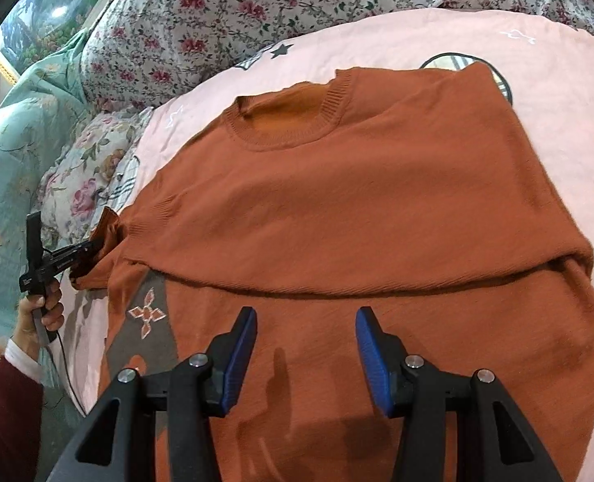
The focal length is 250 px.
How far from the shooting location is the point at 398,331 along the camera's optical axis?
0.395 feet

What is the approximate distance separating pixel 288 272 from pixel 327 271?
1.06 inches

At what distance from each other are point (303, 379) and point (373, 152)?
0.162 metres

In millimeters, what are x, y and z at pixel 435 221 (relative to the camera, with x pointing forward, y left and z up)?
(134, -82, 12)

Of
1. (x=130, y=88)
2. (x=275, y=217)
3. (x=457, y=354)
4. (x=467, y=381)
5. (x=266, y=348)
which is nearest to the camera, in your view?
(x=467, y=381)

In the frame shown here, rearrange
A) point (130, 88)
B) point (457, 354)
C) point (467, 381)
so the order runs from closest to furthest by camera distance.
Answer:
point (467, 381)
point (457, 354)
point (130, 88)

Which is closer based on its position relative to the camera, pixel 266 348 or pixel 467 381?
pixel 467 381

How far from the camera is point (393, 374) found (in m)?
0.070

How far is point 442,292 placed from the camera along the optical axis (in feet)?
0.391

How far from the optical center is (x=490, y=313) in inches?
3.93

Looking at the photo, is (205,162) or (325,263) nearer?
(325,263)

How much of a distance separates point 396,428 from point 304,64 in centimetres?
39.2

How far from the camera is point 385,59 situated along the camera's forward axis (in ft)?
0.745

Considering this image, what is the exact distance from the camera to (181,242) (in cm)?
21.7

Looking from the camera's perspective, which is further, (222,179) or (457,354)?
(222,179)

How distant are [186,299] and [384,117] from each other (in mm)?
226

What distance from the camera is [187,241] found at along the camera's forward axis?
0.214m

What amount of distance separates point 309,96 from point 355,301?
216 millimetres

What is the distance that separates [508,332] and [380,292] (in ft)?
0.260

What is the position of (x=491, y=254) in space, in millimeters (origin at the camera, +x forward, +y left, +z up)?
(109, -106, -7)

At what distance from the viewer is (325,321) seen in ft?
0.468

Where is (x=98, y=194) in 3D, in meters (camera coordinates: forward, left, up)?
(0.475, 0.491, 0.119)

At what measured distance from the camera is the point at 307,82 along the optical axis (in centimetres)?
24.9
